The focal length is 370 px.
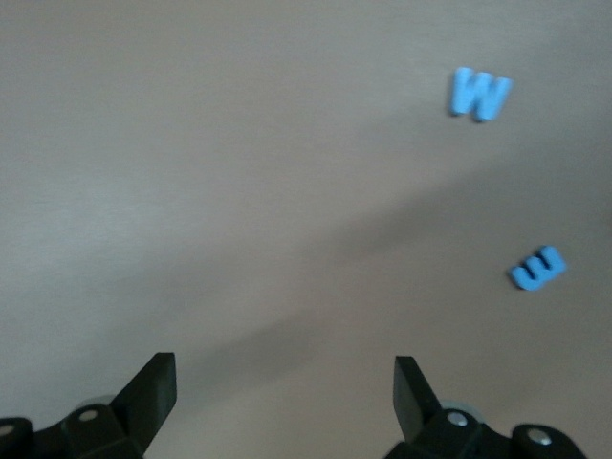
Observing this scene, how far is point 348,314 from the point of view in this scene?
30.1 centimetres

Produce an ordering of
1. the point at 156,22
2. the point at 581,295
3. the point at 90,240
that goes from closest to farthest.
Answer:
the point at 156,22, the point at 90,240, the point at 581,295

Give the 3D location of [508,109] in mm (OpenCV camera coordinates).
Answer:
(150, -94, 277)

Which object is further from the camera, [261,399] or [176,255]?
[261,399]

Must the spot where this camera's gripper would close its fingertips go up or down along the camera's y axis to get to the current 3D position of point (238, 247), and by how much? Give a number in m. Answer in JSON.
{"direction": "up", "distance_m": 0.052}

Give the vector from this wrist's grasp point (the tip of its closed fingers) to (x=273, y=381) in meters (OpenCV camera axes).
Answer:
(-0.020, 0.061, 0.144)

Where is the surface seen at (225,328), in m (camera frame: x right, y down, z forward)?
(-0.068, 0.077, 0.299)

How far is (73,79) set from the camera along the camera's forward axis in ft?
0.865

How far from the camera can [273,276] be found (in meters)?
0.293

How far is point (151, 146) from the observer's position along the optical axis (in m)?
0.273

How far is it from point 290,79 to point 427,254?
170 millimetres

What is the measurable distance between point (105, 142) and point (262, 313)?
175mm

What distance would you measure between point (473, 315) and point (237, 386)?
20.5 cm

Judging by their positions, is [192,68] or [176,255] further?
[176,255]

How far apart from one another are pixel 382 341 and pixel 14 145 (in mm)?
319

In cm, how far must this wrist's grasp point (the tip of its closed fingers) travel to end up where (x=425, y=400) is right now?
6.8

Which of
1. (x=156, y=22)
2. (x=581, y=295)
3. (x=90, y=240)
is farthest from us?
(x=581, y=295)

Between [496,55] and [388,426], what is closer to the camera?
[496,55]

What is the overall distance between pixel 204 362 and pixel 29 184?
191mm

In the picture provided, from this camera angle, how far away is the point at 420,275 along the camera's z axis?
0.975ft

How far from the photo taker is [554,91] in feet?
0.905

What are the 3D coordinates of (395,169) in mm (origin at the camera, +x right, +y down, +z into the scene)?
(66, -49, 282)

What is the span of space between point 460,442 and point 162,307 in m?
0.253

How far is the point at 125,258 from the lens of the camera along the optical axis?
28.7 centimetres

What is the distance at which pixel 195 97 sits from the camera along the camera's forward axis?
0.268m

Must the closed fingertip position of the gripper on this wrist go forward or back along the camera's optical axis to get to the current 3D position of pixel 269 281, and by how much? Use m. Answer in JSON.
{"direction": "forward", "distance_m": 0.129}

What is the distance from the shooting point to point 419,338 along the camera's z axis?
12.06 inches
